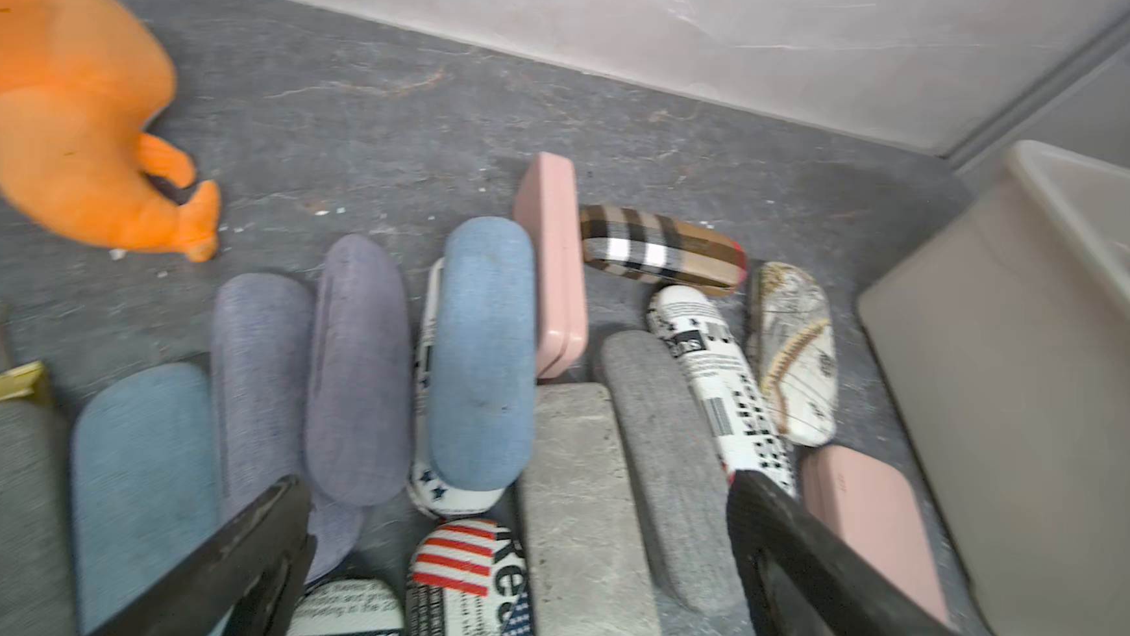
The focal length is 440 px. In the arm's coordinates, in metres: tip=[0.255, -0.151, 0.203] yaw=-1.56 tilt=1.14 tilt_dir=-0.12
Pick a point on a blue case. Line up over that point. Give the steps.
Blue case: pixel (481, 355)
Where the gripper would land: (439, 570)
Gap right in the image ≈ 0.011 m
Gap up in the image ≈ 0.096 m
Image right, in the arm's axes = (cos(yaw), sin(yaw)) = (cos(-1.56), sin(-1.56)) = (0.011, -1.000)
Image up, in the arm's axes = (-sin(yaw), cos(yaw)) = (1.000, 0.011)
Move = gap right × image right + gap up × image up = 0.011 × (0.011, -1.000) + 0.096 × (1.000, 0.011) = (0.096, -0.010) m
New position = tip + move = (0.255, -0.151) + (0.096, -0.010) = (0.351, -0.161) m
Length of the move = √(0.096² + (-0.010)²) = 0.097 m
Lined up before the move (within 0.02 m)? 0.097 ≥ 0.02, so no
